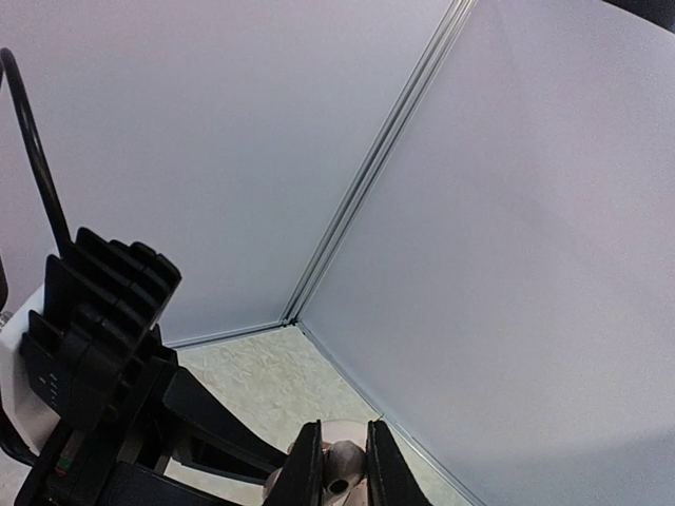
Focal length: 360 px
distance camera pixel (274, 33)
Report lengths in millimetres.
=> about 419 millimetres
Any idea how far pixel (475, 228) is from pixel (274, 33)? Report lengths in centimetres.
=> about 46.2 centimetres
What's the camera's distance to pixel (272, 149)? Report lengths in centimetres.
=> about 54.9 centimetres
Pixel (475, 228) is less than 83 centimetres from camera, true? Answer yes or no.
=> yes
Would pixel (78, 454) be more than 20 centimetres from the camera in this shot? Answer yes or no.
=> no
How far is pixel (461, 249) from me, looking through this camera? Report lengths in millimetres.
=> about 633 millimetres
